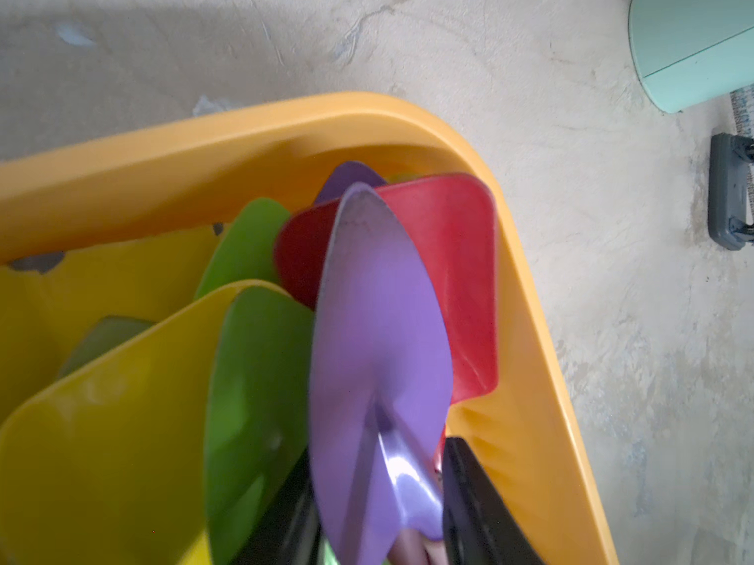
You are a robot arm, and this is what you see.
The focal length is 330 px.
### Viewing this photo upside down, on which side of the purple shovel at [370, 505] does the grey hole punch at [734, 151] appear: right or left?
Left

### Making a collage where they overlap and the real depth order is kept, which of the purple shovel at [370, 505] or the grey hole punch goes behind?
The grey hole punch

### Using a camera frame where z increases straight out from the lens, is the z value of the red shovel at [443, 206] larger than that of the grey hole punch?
No

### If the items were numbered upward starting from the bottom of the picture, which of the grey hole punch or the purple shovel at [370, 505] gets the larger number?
The grey hole punch

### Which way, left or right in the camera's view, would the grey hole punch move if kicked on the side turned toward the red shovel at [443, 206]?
Right

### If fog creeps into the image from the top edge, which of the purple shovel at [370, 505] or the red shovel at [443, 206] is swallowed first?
The red shovel

